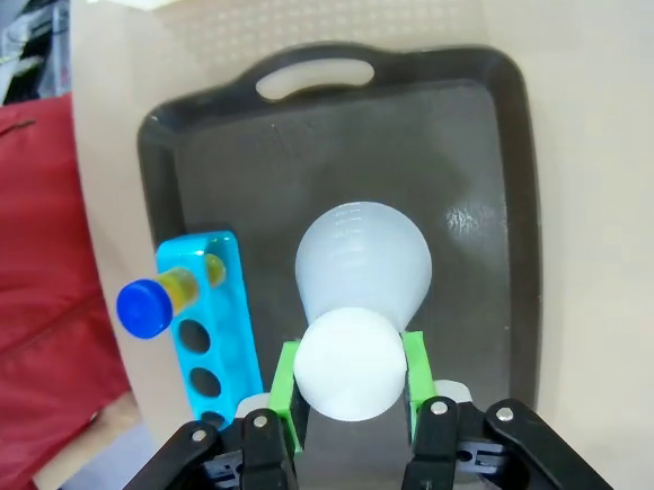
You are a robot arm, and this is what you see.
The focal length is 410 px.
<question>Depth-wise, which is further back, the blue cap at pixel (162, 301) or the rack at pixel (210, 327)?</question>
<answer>rack</answer>
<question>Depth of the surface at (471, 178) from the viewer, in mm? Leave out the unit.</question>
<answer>278</answer>
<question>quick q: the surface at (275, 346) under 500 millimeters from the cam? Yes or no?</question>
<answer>yes</answer>
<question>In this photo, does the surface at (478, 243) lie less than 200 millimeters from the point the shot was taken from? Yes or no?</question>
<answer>no</answer>
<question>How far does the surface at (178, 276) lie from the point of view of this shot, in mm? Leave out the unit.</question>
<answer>255</answer>
